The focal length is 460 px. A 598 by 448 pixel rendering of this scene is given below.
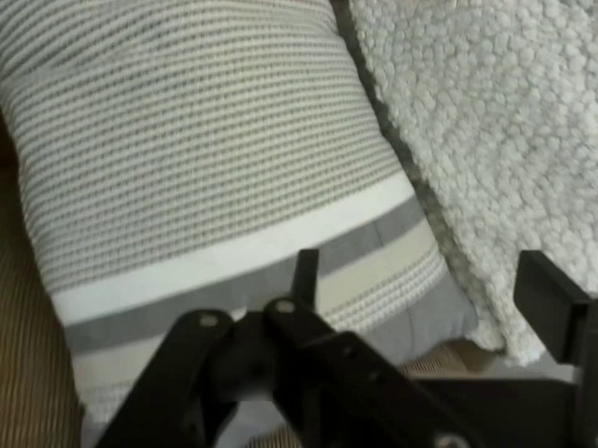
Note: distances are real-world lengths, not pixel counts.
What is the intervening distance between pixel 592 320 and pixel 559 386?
31mm

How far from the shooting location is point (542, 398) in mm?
87

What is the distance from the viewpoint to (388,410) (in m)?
0.07

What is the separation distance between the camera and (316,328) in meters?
0.11

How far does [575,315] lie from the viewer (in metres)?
0.12

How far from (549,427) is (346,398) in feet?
0.12

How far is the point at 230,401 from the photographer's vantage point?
11.7 centimetres

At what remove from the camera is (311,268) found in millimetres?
145

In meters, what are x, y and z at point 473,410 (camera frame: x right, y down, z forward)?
(0.033, 0.035, 0.084)

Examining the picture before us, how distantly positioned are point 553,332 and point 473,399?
60 millimetres

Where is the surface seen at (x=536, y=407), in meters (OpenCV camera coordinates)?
(0.045, 0.035, 0.084)

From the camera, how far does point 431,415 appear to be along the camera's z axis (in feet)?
0.24

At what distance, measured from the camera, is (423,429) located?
0.07 m

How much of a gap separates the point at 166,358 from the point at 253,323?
0.088 feet

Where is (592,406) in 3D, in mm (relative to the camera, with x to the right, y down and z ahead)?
(49, 31, 74)

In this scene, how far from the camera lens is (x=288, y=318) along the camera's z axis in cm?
11.4
